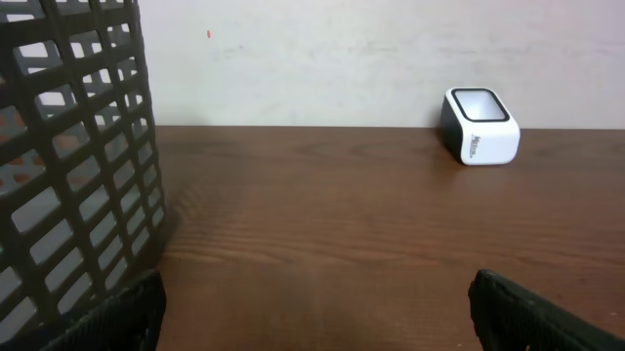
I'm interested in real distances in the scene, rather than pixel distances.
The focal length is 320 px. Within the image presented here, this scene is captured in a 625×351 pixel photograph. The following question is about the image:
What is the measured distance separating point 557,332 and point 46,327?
103mm

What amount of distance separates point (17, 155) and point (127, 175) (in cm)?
9.2

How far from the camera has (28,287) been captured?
0.163 metres

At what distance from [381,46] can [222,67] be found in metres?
0.274

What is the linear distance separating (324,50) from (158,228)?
381mm

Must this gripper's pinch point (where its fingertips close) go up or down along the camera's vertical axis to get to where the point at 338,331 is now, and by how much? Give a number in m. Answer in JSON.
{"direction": "down", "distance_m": 0.092}

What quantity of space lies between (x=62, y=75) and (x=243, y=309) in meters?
0.213

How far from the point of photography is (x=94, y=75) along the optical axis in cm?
19.6

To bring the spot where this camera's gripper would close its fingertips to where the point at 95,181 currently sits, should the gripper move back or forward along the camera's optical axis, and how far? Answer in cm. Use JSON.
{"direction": "forward", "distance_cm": 10.8}

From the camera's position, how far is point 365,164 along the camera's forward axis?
48.7 cm

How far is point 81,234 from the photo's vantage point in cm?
19.6

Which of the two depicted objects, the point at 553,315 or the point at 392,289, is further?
the point at 392,289

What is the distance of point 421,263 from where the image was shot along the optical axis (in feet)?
1.041

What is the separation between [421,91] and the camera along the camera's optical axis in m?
0.558

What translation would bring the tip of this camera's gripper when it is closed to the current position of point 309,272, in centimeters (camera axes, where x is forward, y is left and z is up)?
(21.3, 0.4, -6.0)

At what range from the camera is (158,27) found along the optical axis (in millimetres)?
527

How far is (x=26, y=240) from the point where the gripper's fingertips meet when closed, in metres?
0.157

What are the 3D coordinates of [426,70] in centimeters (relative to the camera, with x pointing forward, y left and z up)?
(53.9, -19.1, 18.0)

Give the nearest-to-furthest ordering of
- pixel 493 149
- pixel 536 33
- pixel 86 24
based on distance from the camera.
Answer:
pixel 86 24 → pixel 493 149 → pixel 536 33

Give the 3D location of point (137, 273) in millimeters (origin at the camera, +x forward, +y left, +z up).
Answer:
(274, 154, -85)

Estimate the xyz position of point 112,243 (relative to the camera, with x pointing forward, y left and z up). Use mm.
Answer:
(230, 148, -49)

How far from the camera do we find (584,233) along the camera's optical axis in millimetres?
353

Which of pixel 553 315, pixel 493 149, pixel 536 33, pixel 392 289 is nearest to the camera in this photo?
pixel 553 315

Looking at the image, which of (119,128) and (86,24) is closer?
(86,24)

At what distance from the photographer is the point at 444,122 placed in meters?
0.532

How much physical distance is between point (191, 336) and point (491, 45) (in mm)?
583
